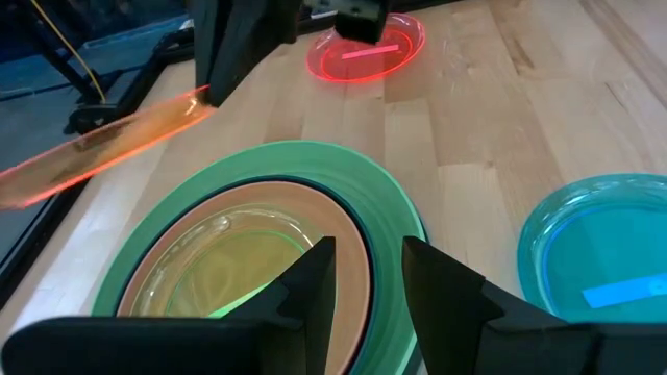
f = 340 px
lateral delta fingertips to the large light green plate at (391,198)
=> 2.9 centimetres to the right
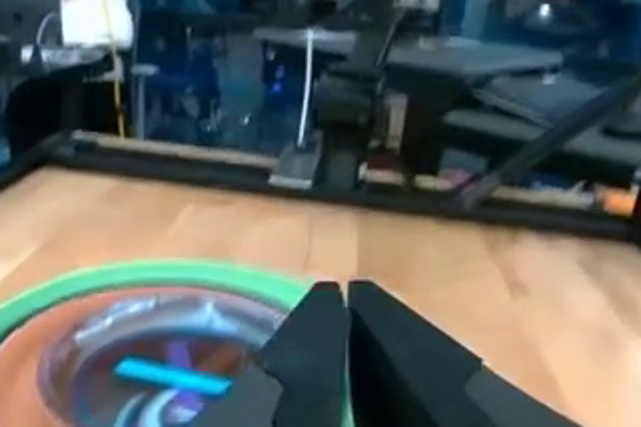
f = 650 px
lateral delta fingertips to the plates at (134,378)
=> 9.0 centimetres to the left
